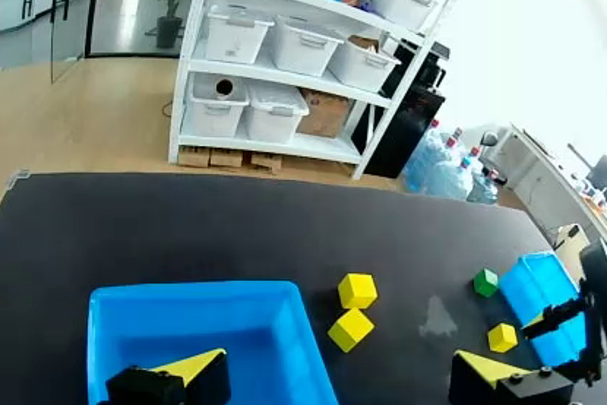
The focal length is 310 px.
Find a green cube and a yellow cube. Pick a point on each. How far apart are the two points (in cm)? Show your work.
Green cube: pixel (486, 281), depth ≈ 44.5 cm
Yellow cube: pixel (351, 325), depth ≈ 30.0 cm
Difference in the image plane ≈ 22.1 cm
Depth difference = 44.5 - 30.0 = 14.5 cm
Straight-line distance = √(difference in the image plane² + depth difference²) = √(22.1² + 14.5²) = 26.4 cm
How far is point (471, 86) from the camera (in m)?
2.274
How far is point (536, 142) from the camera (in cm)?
238.4
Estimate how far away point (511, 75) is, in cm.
225.0
